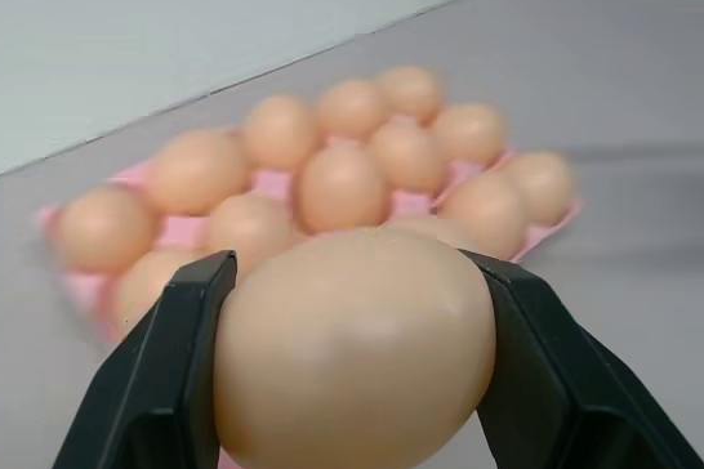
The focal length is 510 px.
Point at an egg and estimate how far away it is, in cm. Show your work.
Location: (357, 342)
Edges: (215, 360), (493, 360)
Apparent size = 493 − 215 = 278 px
True size ≈ 4.2 cm
Distance = focal length × true size / apparent size = 510 × 4.2 / 278 = 7.7 cm
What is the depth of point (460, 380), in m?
0.074
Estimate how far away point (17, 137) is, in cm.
24.7
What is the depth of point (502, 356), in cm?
7.6
